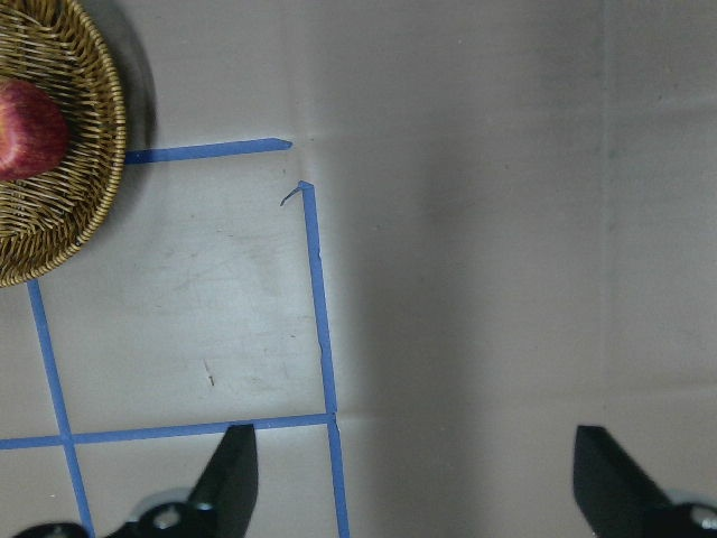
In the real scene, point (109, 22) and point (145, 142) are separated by 9 cm, point to point.
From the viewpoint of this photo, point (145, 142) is 40 cm away.
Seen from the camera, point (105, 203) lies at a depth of 37 cm.
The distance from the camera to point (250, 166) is 41 cm.
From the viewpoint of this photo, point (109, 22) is 38 cm away.
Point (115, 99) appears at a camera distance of 36 cm.
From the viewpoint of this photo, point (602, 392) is 46 cm away.
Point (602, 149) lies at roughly 41 cm from the camera.
